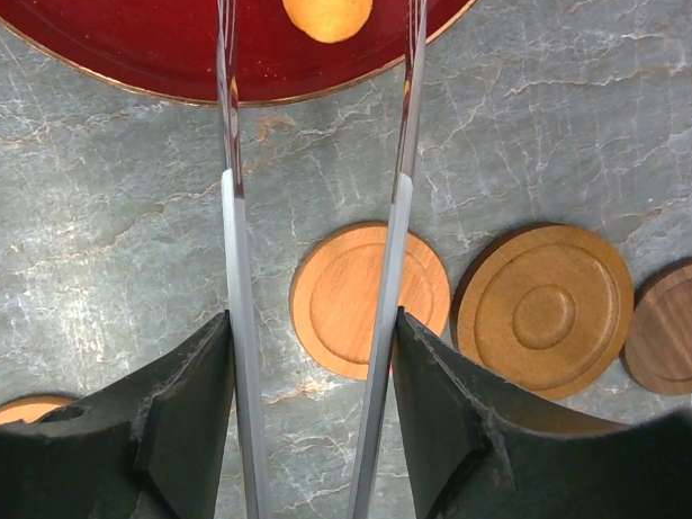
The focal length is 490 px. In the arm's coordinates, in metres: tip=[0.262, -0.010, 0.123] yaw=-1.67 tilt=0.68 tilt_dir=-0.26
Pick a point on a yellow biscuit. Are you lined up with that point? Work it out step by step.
Yellow biscuit: at (316, 18)
Where the gripper would land if lowered vertically: (289, 252)
Gap right in the picture: about 0.014 m
Gap up in the picture: about 0.114 m
Picture right, in the arm's axes = (cos(yaw), sin(yaw)) = (cos(-1.67), sin(-1.67)) = (-0.099, -0.995)
Picture up, in the arm's axes = (-sin(yaw), cos(yaw)) = (0.995, -0.099)
Move = gap right * picture right + gap up * picture up = 0.014 * (-0.099, -0.995) + 0.114 * (0.995, -0.099) = (0.112, -0.025) m
Target = tip + move = (0.262, -0.010) + (0.112, -0.025) = (0.374, -0.035) m
Length of the move = sqrt(0.112^2 + (-0.025)^2) = 0.115 m
Lined up (within 0.02 m)? 0.115 >= 0.02, so no
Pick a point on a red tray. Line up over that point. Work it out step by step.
Red tray: at (137, 39)
Where the gripper would land if lowered vertically: (289, 252)
Gap right in the picture: about -0.070 m
Gap up in the picture: about 0.104 m
Picture right, in the arm's axes = (cos(yaw), sin(yaw)) = (cos(-1.67), sin(-1.67)) = (-0.099, -0.995)
Picture up, in the arm's axes = (-sin(yaw), cos(yaw)) = (0.995, -0.099)
Move = gap right * picture right + gap up * picture up = -0.070 * (-0.099, -0.995) + 0.104 * (0.995, -0.099) = (0.110, 0.059) m
Target = tip + move = (0.262, -0.010) + (0.110, 0.059) = (0.372, 0.049) m
Length of the move = sqrt(0.110^2 + 0.059^2) = 0.125 m
Already lined up (within 0.02 m)? 0.125 >= 0.02, so no
